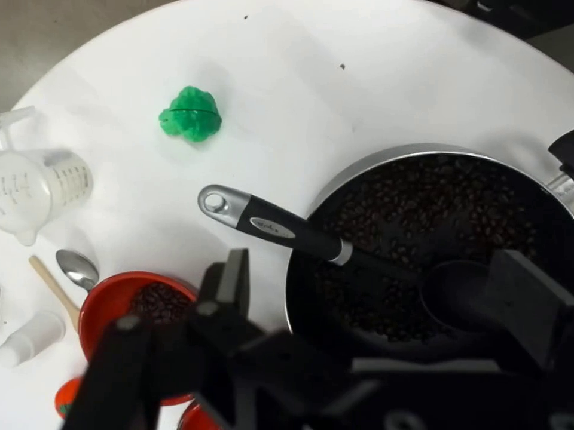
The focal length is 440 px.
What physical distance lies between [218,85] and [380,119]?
6.69 inches

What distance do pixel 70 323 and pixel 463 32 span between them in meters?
0.561

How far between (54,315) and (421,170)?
0.483m

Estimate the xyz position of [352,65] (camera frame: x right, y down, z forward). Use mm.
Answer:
(64, -147, 430)

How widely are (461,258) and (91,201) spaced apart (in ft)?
1.376

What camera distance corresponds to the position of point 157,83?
46.4cm

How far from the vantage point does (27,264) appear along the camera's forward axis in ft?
1.790

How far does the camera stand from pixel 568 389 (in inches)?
3.26

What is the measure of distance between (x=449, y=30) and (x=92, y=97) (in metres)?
0.371

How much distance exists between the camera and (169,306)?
20.99 inches

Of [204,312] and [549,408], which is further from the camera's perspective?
[204,312]

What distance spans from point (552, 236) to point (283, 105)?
0.283 m

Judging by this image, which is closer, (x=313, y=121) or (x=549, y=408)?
(x=549, y=408)

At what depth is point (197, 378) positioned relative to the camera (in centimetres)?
11.4

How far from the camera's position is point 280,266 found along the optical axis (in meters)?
0.501

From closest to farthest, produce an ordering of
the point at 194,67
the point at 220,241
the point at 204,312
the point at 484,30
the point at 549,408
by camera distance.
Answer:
the point at 549,408
the point at 204,312
the point at 484,30
the point at 194,67
the point at 220,241

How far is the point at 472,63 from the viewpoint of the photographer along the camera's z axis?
413 millimetres

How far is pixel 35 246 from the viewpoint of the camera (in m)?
0.542

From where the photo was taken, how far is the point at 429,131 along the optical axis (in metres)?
0.436

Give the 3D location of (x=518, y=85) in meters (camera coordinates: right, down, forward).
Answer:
(0.216, -0.121, 0.412)

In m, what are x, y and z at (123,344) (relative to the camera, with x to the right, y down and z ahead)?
(-0.037, 0.029, 0.099)

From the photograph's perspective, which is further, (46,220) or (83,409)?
(46,220)

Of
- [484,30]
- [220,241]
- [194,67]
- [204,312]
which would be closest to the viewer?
[204,312]
